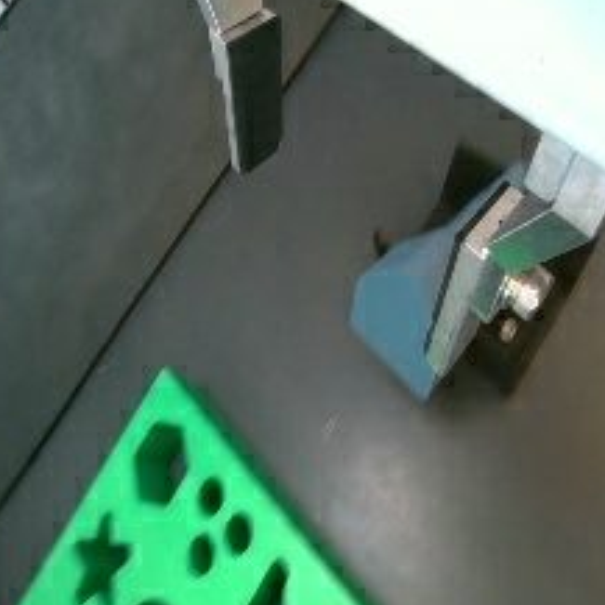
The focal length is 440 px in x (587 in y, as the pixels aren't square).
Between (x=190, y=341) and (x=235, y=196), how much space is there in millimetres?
125

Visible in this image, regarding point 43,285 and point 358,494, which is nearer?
point 358,494

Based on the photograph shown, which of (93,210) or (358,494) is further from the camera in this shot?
(93,210)

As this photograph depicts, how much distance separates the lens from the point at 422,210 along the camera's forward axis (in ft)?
1.300

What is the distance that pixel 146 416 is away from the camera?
0.368 m

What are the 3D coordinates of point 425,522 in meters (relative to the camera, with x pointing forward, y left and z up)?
(0.322, -0.093, -0.125)

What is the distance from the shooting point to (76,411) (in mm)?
458

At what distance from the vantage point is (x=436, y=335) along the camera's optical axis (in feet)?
0.434

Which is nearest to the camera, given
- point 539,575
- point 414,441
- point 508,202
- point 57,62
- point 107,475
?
point 508,202

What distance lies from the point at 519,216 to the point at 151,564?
0.326 metres

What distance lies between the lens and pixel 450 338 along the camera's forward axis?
0.127 metres

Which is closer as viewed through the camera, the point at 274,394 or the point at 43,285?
the point at 274,394

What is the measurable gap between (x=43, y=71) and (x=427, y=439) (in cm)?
42.5

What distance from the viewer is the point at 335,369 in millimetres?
379

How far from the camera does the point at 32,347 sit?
44.2 cm

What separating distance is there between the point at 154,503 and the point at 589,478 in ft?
1.084

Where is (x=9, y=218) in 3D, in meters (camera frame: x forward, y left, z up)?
(0.422, 0.280, 0.060)

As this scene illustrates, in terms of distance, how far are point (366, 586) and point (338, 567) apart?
0.089 ft

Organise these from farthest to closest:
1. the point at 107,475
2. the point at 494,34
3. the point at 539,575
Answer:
the point at 107,475 > the point at 539,575 > the point at 494,34

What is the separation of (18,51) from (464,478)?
47.6 centimetres

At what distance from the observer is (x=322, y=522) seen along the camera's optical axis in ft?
1.135

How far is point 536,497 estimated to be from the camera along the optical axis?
0.303 metres

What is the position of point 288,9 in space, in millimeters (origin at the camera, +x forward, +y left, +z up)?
(473, 15, 235)
